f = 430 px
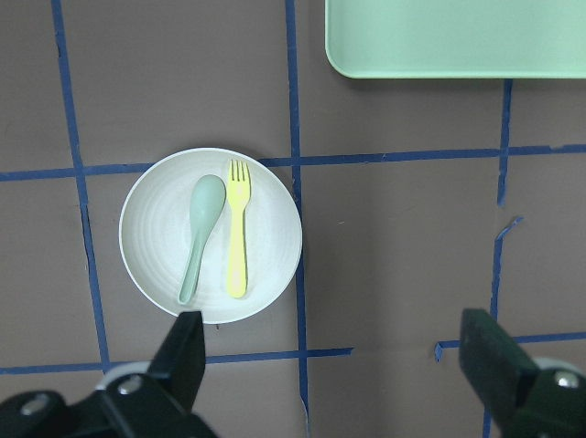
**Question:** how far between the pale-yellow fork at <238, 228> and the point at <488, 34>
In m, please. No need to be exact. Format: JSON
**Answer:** {"value_m": 0.35}

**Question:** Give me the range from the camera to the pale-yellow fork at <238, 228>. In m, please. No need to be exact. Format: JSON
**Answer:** {"value_m": 0.48}

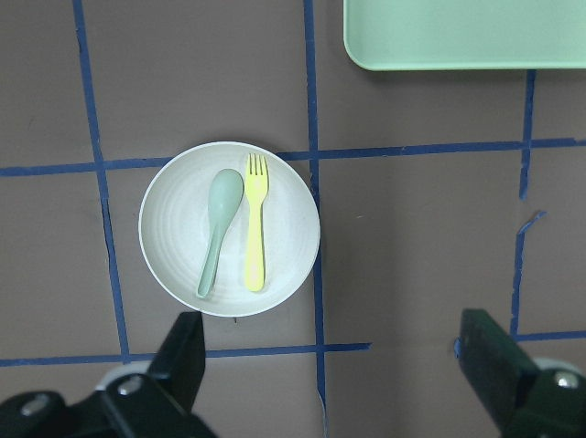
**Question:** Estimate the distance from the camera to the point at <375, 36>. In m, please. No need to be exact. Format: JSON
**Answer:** {"value_m": 0.45}

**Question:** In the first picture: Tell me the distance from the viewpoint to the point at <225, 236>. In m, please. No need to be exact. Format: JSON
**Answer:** {"value_m": 0.49}

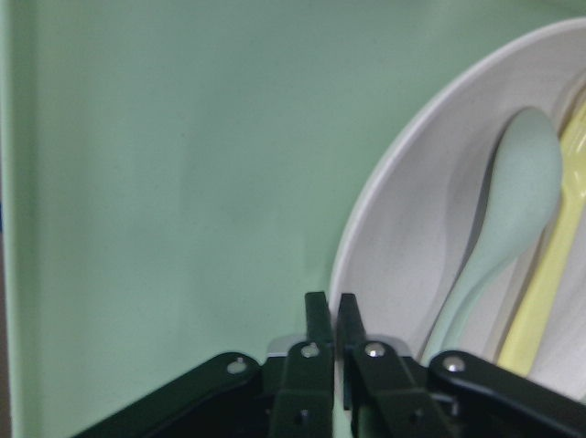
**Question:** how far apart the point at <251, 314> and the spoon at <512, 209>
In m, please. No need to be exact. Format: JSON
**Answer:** {"value_m": 0.12}

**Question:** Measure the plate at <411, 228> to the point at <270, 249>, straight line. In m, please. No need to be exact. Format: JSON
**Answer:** {"value_m": 0.06}

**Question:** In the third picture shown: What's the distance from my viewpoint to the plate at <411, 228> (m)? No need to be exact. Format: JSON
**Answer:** {"value_m": 0.18}

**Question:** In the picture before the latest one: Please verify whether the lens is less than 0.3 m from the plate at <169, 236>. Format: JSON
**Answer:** {"value": false}

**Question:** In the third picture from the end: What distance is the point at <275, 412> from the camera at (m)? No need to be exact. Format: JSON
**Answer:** {"value_m": 0.54}

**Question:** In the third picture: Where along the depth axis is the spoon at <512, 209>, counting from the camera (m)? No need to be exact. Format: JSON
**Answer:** {"value_m": 0.18}

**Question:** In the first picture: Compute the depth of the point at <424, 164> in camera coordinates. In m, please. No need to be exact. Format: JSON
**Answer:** {"value_m": 0.49}

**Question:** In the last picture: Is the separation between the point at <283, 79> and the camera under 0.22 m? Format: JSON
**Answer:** {"value": true}

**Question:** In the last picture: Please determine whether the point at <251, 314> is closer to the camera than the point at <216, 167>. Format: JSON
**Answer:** {"value": false}

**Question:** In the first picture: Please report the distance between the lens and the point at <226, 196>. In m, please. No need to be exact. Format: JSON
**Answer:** {"value_m": 0.48}

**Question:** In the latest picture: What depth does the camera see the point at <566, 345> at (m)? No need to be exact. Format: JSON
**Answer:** {"value_m": 0.25}

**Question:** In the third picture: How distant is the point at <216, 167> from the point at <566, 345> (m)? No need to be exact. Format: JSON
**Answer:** {"value_m": 0.23}

